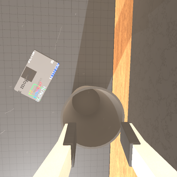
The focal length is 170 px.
Operator: does the spot at (78, 106) sit further than 30 inches away from the lens
Robot: nope
Operator: The spot at (175, 64) vs the card at (36, 76): is the first one nearer the camera?
Robot: nope
Operator: What's the camera-distance offset of the spot at (120, 100) beyond the spot at (30, 159)? Answer in inches. Reply in plain English.
Robot: 38.5 inches.
Operator: Find the distance between the cup at (93, 116) and the camera. Answer in inches. Reply in plain English.
Robot: The cup at (93, 116) sits about 13.2 inches away.
Operator: Is the spot at (146, 16) nearer to the camera than the spot at (113, 152), or the other way round? Reply in plain English.
Robot: The spot at (146, 16), I think.
Operator: Please report the distance between the lens and the spot at (100, 6). Answer in inches. Reply in plain English.
Robot: Estimated at 12.8 inches.
Operator: How far apart, point to point, are the cup at (93, 116) and the spot at (30, 159)? Answer in inches. Reply in plain English.
Robot: It's about 6.3 inches.
Operator: In three-dimensional space, how far apart are the spot at (120, 100) and the card at (36, 76)? Answer in inches. Reply in plain English.
Robot: Roughly 42.0 inches in a straight line.
